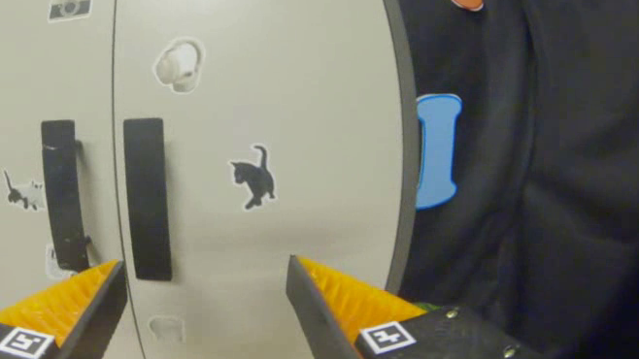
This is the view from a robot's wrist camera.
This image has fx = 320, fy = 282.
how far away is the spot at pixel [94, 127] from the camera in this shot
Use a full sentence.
The spot at pixel [94, 127] lies at roughly 20.6 cm from the camera.
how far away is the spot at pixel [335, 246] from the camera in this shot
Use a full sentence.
The spot at pixel [335, 246] lies at roughly 29.1 cm from the camera.
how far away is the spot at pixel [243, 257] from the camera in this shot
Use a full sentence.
The spot at pixel [243, 257] lies at roughly 27.0 cm from the camera.
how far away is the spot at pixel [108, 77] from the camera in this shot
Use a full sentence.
The spot at pixel [108, 77] lies at roughly 20.1 cm from the camera.
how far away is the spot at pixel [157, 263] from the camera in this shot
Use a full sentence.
The spot at pixel [157, 263] lies at roughly 21.6 cm from the camera.
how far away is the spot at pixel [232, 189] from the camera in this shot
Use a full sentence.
The spot at pixel [232, 189] lies at roughly 25.2 cm from the camera.
